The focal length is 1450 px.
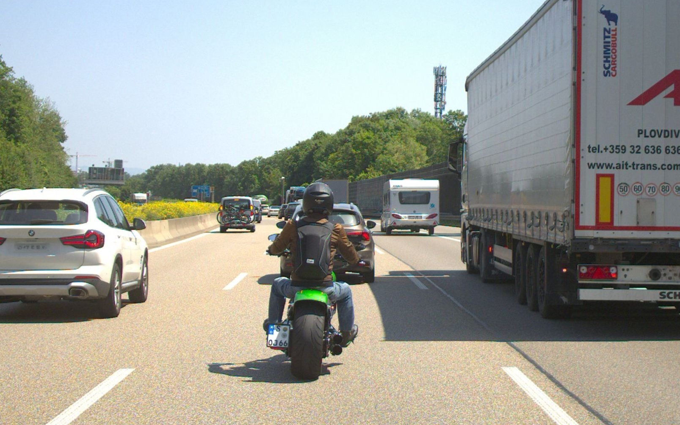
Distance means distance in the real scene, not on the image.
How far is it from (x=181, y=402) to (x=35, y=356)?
3686 mm

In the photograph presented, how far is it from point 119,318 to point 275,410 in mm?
7804

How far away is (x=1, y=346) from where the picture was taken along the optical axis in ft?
49.6

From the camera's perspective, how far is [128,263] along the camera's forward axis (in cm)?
1871

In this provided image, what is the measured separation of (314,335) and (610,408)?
239 cm

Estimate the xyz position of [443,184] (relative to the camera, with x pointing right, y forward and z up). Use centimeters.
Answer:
(470, 6572, 126)

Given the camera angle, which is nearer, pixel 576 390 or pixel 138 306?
pixel 576 390

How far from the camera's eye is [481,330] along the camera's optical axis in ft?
55.8

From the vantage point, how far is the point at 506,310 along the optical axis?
20.0 meters

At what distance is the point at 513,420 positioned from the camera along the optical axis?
1005cm

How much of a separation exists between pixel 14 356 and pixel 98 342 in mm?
1512

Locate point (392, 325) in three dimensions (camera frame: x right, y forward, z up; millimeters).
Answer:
(643, 17687, -1367)

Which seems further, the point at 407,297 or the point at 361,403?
the point at 407,297

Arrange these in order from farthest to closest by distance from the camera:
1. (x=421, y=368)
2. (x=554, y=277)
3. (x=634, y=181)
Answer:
(x=554, y=277), (x=634, y=181), (x=421, y=368)

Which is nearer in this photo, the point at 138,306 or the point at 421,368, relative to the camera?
the point at 421,368

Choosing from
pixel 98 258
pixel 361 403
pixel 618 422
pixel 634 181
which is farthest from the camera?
pixel 98 258

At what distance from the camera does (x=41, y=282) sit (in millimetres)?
17164

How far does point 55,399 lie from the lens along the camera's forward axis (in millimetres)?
11019

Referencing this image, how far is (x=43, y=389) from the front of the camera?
38.2 feet

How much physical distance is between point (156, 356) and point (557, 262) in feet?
21.1

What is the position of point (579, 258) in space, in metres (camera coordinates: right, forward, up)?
(2.88, 17.41, -0.54)

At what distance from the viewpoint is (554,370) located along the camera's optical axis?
12.8 m

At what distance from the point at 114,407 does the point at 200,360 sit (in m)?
3.02
